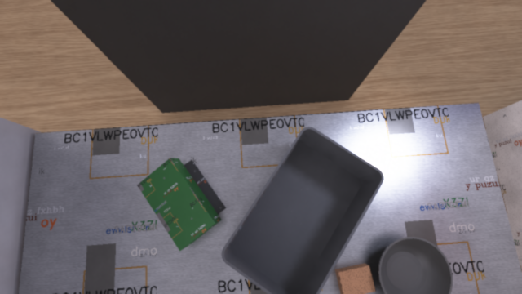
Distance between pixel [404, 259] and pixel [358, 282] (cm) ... 9.8
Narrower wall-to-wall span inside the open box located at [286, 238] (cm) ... 14.3
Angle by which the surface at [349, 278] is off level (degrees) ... 0
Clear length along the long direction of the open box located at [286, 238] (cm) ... 24.0
